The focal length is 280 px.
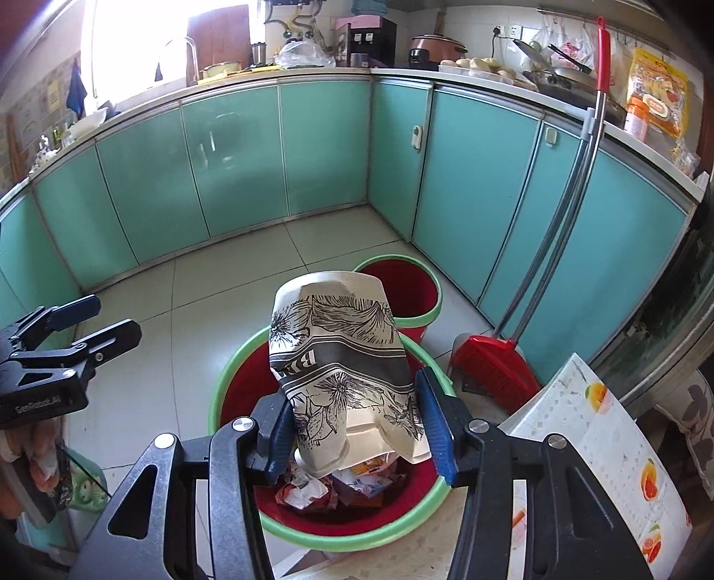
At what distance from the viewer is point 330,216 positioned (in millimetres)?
1359

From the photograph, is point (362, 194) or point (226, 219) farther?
point (362, 194)

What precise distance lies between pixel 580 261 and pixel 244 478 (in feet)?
2.361

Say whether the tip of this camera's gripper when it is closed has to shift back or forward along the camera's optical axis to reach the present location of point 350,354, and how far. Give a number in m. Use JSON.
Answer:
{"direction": "back", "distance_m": 0.032}

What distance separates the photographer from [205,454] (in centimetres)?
6.1

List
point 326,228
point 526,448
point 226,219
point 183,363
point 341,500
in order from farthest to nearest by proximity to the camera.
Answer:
point 326,228 > point 226,219 > point 183,363 > point 341,500 > point 526,448

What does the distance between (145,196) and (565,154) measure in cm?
143.4

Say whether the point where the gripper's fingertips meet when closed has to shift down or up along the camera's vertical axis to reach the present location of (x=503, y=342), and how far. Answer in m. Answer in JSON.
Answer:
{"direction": "down", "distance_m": 0.066}

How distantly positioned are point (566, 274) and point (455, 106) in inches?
22.98

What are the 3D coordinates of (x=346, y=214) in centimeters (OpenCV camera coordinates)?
(-5.8, -45.2, 137.7)

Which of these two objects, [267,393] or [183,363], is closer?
[267,393]

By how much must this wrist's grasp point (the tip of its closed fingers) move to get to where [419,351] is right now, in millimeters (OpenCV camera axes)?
(64, 15, 152)

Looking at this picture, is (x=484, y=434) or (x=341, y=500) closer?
(x=484, y=434)

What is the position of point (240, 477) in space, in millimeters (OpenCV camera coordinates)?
(-28, 43, 53)

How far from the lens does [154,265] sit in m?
1.076

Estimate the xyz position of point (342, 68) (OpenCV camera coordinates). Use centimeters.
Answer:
(-6.0, -97.7, 84.2)

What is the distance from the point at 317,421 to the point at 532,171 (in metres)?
0.730

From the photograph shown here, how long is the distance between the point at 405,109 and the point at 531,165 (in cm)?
55.8

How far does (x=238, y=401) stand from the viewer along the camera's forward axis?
25.2 cm

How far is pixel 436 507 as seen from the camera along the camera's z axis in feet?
0.524

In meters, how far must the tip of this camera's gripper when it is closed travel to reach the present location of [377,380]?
0.033

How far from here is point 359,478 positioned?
0.848ft

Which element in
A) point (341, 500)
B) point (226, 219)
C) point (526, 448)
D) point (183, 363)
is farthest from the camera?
point (226, 219)

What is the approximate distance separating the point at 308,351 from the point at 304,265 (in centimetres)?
102.4

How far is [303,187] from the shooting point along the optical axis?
119.9cm

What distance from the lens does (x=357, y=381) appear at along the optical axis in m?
0.095

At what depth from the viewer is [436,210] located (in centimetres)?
93.3
